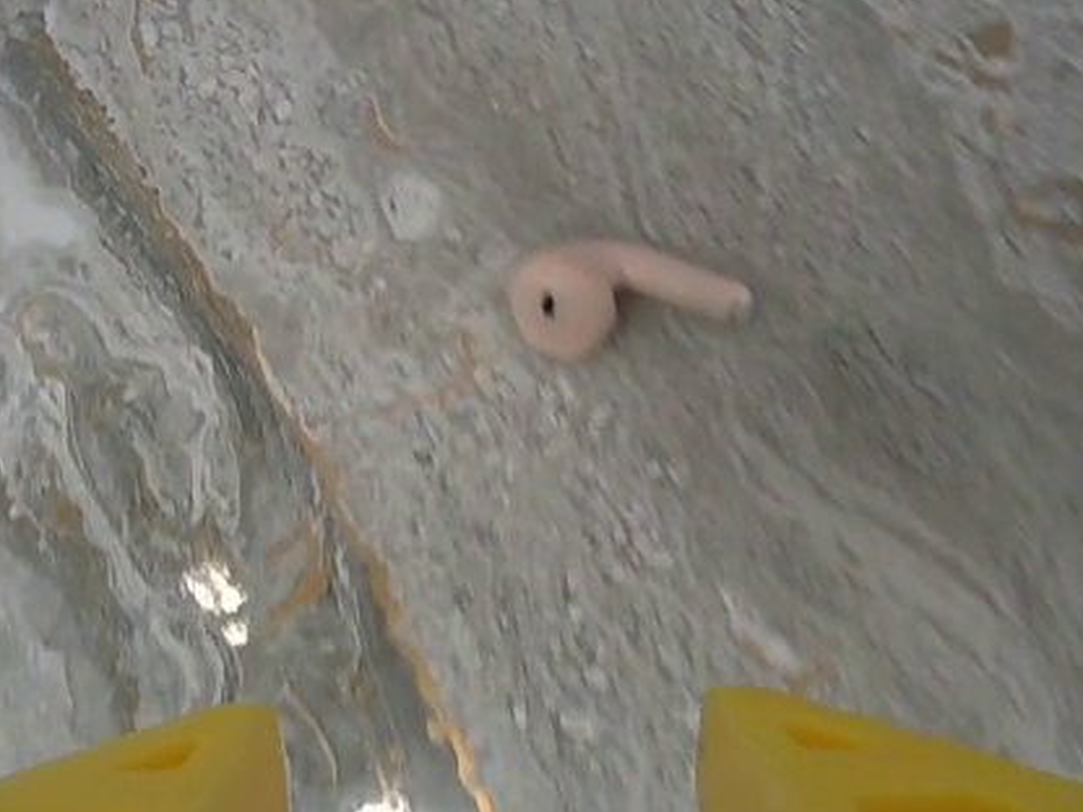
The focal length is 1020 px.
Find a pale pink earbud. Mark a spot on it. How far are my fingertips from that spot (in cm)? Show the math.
Where the fingertips would meet: at (488, 740), depth ≈ 9.3 cm
Pale pink earbud: at (605, 290), depth ≈ 14.3 cm
Forward = object depth − fingertip depth = 14.3 − 9.3 = 5.0 cm
Right of the fingertips ≈ 1.7 cm
Down from the fingertips ≈ -4.4 cm
Total distance = √(forward² + right² + down²) = √(5.0² + 1.7² + (-4.4)²) = 6.9 cm
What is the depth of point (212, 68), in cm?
17.6
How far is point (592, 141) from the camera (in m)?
0.15
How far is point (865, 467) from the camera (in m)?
0.14
